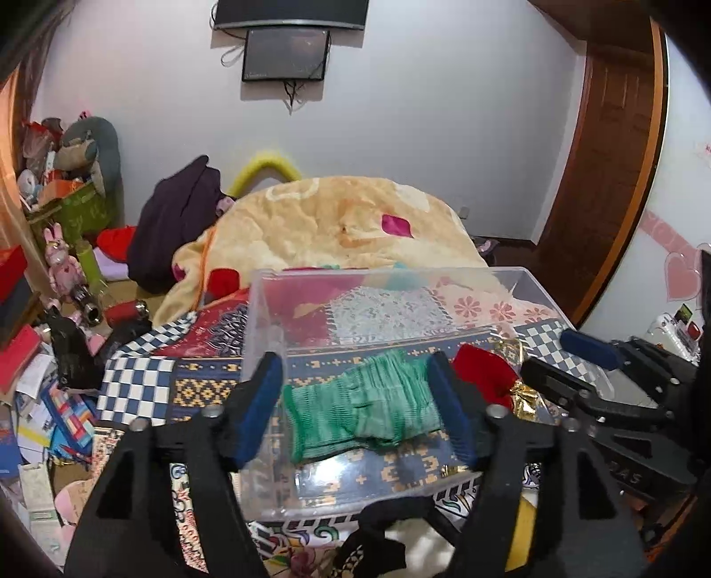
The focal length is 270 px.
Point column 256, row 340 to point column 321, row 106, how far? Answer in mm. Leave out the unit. 1395
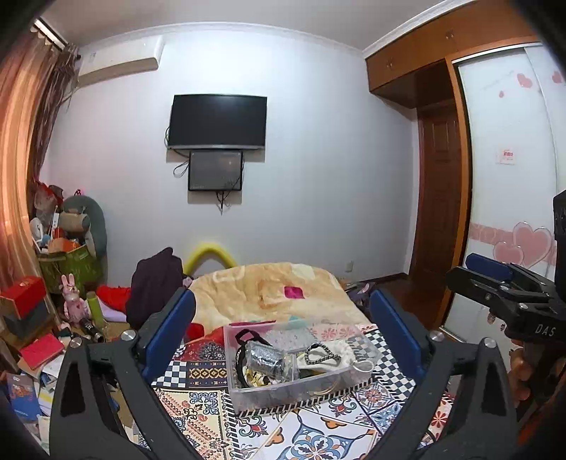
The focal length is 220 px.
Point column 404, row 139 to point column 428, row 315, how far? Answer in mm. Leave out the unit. 1878
